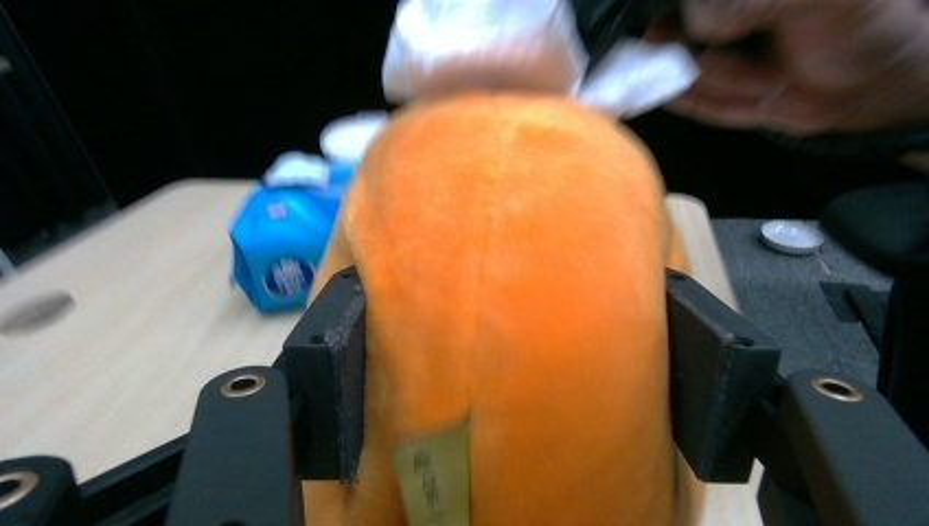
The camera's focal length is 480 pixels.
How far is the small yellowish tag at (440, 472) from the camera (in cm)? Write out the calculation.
Physical size ≈ 1.2 cm
Edge pixels: (397, 472), (469, 472)
Size in pixels = 469 - 397 = 72 px
Depth = focal length × physical size / size in pixels = 480 × 1.2 / 72 = 8.0 cm
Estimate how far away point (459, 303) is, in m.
0.079
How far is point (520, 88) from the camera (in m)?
0.103
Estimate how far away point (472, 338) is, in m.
0.076
